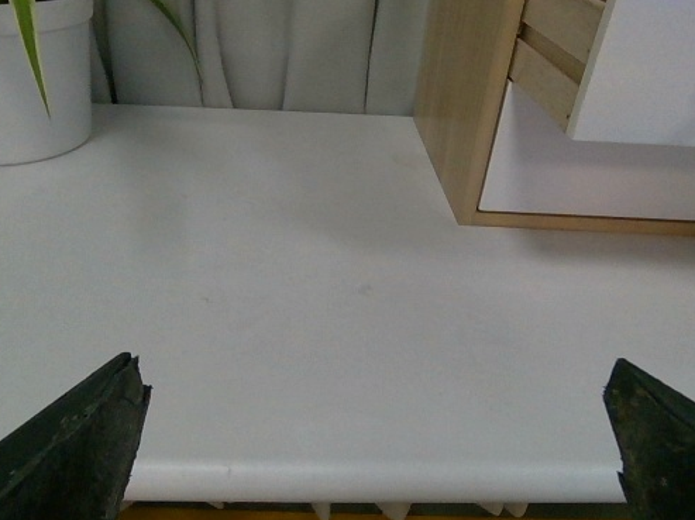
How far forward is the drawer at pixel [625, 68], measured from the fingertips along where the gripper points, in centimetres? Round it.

20

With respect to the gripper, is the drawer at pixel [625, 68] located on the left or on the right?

right

